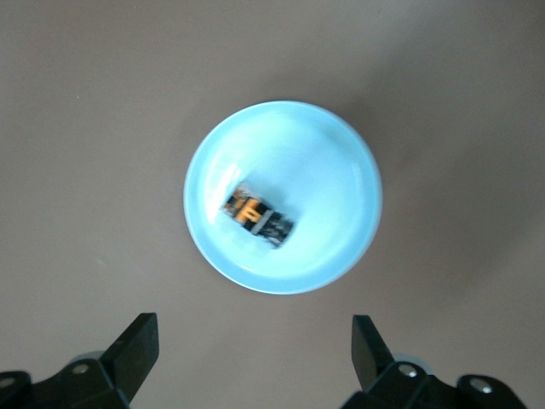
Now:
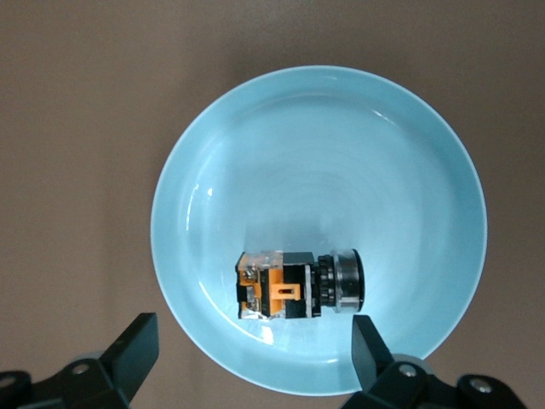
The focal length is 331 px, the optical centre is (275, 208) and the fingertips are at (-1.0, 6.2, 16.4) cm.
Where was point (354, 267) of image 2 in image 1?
[288, 228]
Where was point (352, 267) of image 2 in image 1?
[287, 227]
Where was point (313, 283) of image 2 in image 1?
[266, 220]
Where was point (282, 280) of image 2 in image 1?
[255, 208]
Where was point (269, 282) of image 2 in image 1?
[247, 204]
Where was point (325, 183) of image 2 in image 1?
[305, 180]
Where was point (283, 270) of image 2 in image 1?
[258, 204]
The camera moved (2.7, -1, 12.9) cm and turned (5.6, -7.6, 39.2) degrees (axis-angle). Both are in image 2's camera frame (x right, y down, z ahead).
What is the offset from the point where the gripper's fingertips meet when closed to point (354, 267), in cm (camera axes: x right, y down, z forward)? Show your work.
Same point in image 1: (288, 228)
Lens distortion: small
With the camera's turn undone = (288, 228) rotated by (-5.6, 7.6, -39.2) degrees = (350, 231)
Parallax in y = 231 - 267 = -36 px
Pixels from centre = 231 - 208 = 23 px
Depth = (focal length × move down - pixels from centre × move ahead) / parallax = (331 × (-1) - 23 × 12.9) / (-36) = (-331 - 296.7) / (-36) = -627.7 / (-36) = 17.4 cm
Right of the camera = (x - centre x) × depth / focal length = (354 - 275) × 17.4 / 331 = 4.2 cm
Down from the camera = (y - centre y) × depth / focal length = (267 - 208) × 17.4 / 331 = 3.1 cm
Offset = (right, down, depth) - fingertips = (4.2, 3.1, 17.4) - (-1.0, 6.2, 16.4) = (5.2, -3.1, 1.0) cm
Is that point where the fingertips would close? no
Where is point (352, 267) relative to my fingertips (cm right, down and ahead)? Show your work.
Same point in image 1: (287, 227)
Lens distortion: small
With the camera's turn undone = (287, 227) rotated by (-5.6, 7.6, -39.2) degrees = (349, 231)
Parallax in y = 231 - 267 = -36 px
Pixels from centre = 231 - 208 = 23 px
Depth = (focal length × move down - pixels from centre × move ahead) / parallax = (331 × (-1) - 23 × 12.9) / (-36) = (-331 - 296.7) / (-36) = -627.7 / (-36) = 17.4 cm
Right of the camera = (x - centre x) × depth / focal length = (352 - 275) × 17.4 / 331 = 4.0 cm
Down from the camera = (y - centre y) × depth / focal length = (267 - 208) × 17.4 / 331 = 3.1 cm
Offset = (right, down, depth) - fingertips = (4.0, 3.1, 17.4) - (-1.0, 6.2, 16.4) = (5.0, -3.1, 1.0) cm
Is that point where the fingertips would close? no
